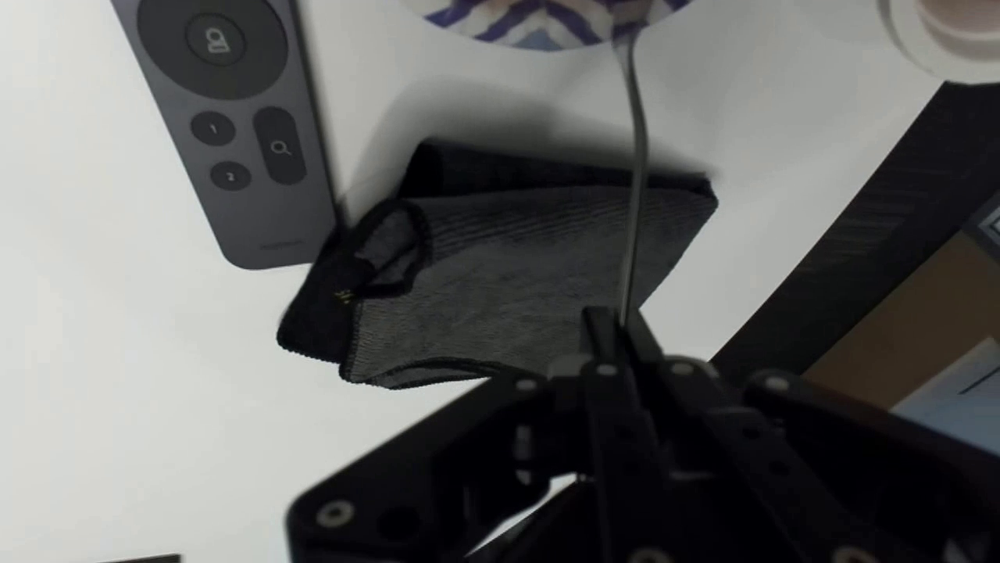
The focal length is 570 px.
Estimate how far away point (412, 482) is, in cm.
9.2
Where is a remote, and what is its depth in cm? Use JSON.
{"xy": [258, 179], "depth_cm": 20.7}
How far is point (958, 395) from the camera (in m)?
1.979
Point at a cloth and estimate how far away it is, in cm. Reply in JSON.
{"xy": [501, 274], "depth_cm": 26.9}
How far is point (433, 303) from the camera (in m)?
0.272
